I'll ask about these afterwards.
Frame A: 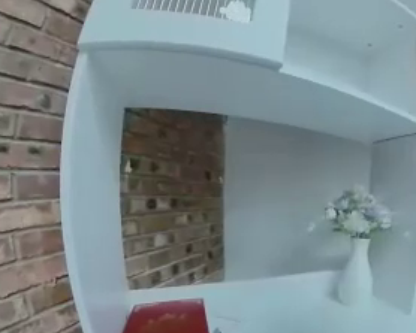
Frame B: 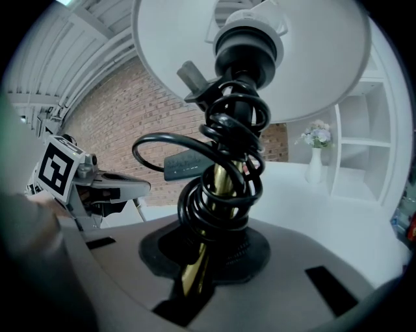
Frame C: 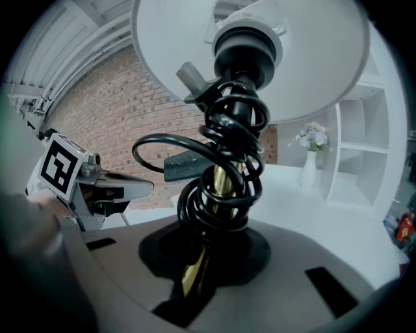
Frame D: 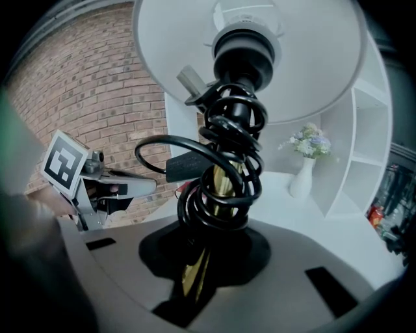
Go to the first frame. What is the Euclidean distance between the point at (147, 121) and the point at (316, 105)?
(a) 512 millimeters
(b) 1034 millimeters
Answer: (a)
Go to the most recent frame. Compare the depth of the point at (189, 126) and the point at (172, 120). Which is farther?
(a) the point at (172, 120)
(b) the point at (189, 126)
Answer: (b)
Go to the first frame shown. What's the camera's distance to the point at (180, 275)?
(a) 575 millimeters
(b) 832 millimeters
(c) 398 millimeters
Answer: (b)
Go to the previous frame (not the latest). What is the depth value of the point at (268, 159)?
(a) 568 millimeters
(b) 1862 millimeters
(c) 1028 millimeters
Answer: (c)
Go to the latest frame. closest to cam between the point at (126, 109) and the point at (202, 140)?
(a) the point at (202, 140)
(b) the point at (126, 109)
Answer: (b)
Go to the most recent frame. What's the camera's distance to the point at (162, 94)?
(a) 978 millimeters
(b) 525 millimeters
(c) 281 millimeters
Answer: (b)
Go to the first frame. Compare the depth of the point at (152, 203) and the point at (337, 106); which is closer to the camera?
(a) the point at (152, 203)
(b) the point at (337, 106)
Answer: (b)
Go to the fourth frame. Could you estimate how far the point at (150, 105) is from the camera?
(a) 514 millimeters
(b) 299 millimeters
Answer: (a)
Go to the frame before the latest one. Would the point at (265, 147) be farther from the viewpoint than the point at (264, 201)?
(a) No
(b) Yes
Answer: (b)
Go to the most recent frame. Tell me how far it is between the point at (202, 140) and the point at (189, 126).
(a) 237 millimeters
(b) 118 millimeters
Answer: (a)
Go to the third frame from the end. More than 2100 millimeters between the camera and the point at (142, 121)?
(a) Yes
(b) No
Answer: (b)
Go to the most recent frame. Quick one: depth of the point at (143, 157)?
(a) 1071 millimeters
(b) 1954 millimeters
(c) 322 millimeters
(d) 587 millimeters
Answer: (d)
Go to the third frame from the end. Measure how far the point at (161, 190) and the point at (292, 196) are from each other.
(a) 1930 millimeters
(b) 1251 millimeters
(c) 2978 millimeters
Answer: (b)
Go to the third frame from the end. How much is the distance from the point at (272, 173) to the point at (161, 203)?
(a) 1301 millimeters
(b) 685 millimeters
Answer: (a)
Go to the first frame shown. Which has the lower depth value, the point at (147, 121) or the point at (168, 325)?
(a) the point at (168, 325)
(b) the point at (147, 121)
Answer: (a)
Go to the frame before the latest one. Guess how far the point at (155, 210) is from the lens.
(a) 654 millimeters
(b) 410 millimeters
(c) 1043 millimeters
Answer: (c)
